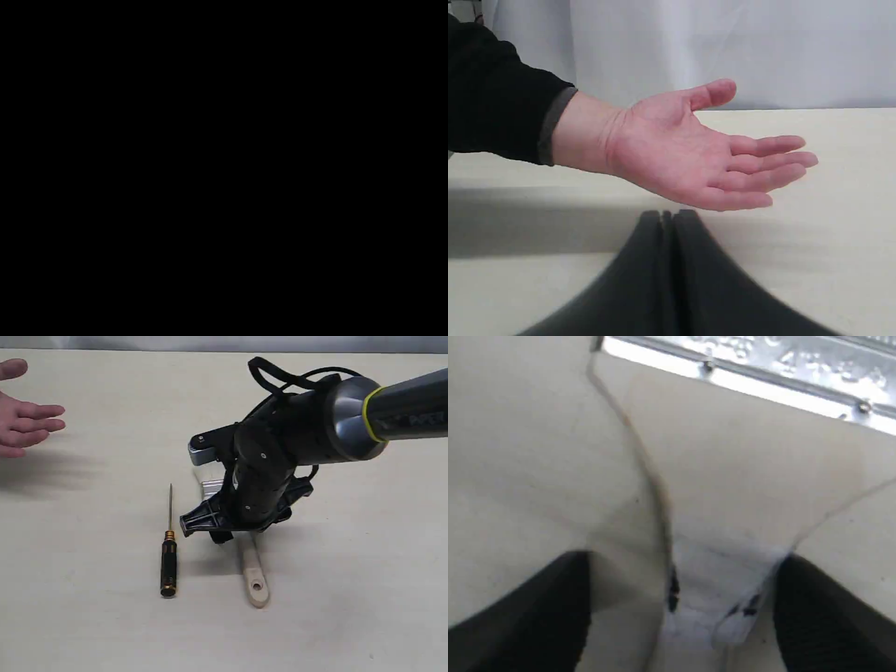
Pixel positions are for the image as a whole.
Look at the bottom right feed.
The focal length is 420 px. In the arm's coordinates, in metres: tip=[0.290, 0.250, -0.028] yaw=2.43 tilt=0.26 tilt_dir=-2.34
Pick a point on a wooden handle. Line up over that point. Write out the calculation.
Wooden handle: at (702, 597)
Where the gripper would land: (681, 585)
Error right in the image ≈ 0.006 m
Error up in the image ≈ -0.002 m
Image right, in the arm's axes = (cos(yaw), sin(yaw)) = (cos(2.43), sin(2.43)) = (-0.757, 0.653)
Image up, in the arm's axes = (-sin(yaw), cos(yaw)) = (-0.653, -0.757)
Move = error right * image right + error up * image up = 0.006 * (-0.757, 0.653) + (-0.002) * (-0.653, -0.757) = (-0.003, 0.005) m
Goal = tip + move = (0.290, 0.250) + (-0.003, 0.005) = (0.287, 0.255) m
Length of the move = sqrt((-0.003)^2 + 0.005^2) = 0.006 m
Lined up to begin with (within 0.02 m)? 0.006 < 0.02, so yes
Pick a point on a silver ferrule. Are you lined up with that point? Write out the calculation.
Silver ferrule: at (796, 387)
Where the gripper would land: (681, 585)
Error right in the image ≈ 0.028 m
Error up in the image ≈ 0.056 m
Image right, in the arm's axes = (cos(yaw), sin(yaw)) = (cos(2.43), sin(2.43)) = (-0.757, 0.653)
Image up, in the arm's axes = (-sin(yaw), cos(yaw)) = (-0.653, -0.757)
Move = error right * image right + error up * image up = 0.028 * (-0.757, 0.653) + 0.056 * (-0.653, -0.757) = (-0.058, -0.024) m
Goal = tip + move = (0.290, 0.250) + (-0.058, -0.024) = (0.232, 0.226) m
Length of the move = sqrt((-0.058)^2 + (-0.024)^2) = 0.063 m
Lined up (within 0.02 m)? 0.063 >= 0.02, so no
